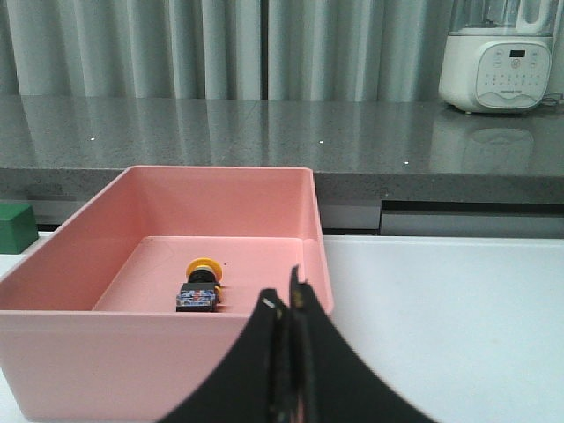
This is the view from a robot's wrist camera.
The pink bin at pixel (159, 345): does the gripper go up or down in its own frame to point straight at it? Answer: down
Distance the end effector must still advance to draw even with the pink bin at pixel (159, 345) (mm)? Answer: approx. 141 millimeters
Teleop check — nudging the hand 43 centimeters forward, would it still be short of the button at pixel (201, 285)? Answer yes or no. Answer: no
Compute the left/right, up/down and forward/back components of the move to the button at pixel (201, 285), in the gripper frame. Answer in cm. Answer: 8.2 centimeters to the left, 15.8 centimeters down, 27.5 centimeters forward
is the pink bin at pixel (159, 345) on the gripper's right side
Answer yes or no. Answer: no
